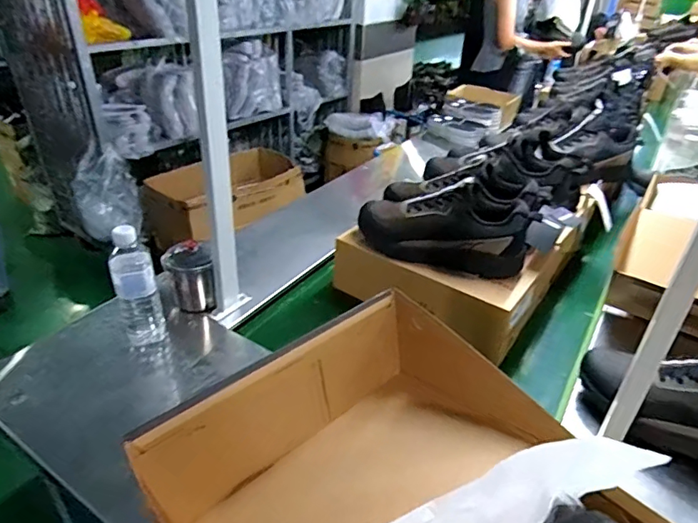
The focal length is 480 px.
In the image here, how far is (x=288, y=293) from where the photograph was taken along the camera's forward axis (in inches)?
40.44

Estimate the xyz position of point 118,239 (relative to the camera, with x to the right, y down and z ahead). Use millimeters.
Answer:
(-357, -34, 752)

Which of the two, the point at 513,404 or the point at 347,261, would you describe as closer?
the point at 513,404

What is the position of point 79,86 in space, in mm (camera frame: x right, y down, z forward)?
(-992, -642, 1782)

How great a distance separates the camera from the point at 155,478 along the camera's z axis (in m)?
0.47

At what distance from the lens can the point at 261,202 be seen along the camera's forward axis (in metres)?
2.09

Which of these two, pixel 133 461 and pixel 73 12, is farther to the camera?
pixel 73 12

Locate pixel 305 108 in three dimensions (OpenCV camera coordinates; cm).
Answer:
(-24.0, -84.5, 267.8)

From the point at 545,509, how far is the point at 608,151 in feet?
3.42

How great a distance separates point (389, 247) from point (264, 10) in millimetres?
1844

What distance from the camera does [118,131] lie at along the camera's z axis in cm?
184.1

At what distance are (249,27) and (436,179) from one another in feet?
5.47

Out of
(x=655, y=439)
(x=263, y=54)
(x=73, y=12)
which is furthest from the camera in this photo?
(x=263, y=54)

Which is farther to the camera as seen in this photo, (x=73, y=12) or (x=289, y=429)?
(x=73, y=12)

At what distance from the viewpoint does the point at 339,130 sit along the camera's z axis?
264.3 centimetres

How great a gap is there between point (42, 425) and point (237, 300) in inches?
14.53

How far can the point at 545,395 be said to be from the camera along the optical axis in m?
0.83

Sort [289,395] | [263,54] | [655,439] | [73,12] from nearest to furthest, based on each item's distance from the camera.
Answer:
1. [289,395]
2. [655,439]
3. [73,12]
4. [263,54]

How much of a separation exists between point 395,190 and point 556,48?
1902mm

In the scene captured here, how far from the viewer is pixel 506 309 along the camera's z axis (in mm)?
817

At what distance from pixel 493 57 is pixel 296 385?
7.730 ft

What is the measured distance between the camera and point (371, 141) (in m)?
2.71

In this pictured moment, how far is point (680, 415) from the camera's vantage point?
67.1 centimetres
